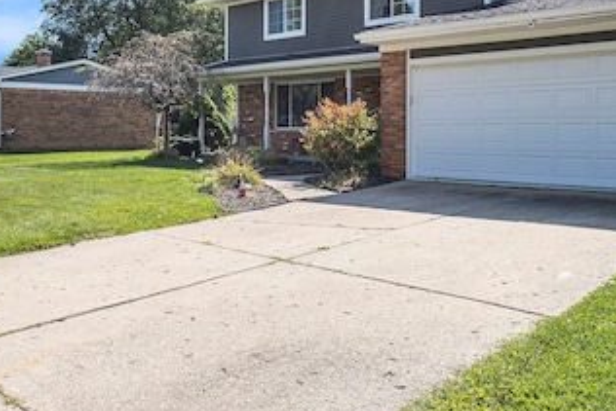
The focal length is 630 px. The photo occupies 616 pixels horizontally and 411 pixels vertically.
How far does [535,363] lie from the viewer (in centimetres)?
385

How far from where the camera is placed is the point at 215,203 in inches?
397

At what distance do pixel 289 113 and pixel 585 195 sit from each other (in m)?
9.89

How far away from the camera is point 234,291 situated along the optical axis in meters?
5.40

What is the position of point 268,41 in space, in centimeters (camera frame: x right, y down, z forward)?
(-129, -514, 1933)

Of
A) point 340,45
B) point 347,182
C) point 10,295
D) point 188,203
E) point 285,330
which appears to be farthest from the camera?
point 340,45

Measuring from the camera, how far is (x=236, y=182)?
11738mm

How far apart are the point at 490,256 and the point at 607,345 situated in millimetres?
2458

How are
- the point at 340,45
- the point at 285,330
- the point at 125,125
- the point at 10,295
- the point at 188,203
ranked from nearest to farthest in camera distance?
the point at 285,330 → the point at 10,295 → the point at 188,203 → the point at 340,45 → the point at 125,125

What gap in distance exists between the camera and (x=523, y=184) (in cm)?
1136

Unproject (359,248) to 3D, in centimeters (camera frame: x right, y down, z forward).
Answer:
(51, 43, 699)

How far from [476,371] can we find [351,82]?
13472 millimetres

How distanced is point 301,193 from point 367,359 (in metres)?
7.74

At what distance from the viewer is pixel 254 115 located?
1929 cm

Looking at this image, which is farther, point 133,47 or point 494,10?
point 133,47

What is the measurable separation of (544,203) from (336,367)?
22.3ft

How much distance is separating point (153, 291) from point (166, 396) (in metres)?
2.09

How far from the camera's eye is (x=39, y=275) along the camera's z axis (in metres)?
5.95

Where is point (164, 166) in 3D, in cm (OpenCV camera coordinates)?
(-376, -102, 1604)

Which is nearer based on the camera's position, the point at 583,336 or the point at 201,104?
the point at 583,336

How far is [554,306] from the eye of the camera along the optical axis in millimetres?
4972

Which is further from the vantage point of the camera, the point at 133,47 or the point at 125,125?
the point at 125,125

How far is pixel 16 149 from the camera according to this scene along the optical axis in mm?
23999
